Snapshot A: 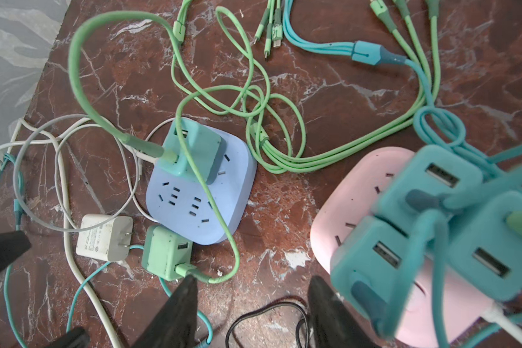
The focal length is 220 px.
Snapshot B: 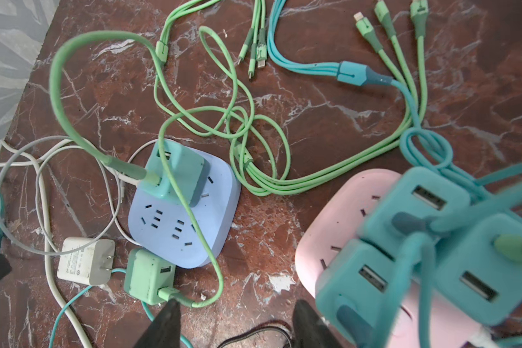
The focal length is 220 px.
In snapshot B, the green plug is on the right.
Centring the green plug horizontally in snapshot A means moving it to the left.
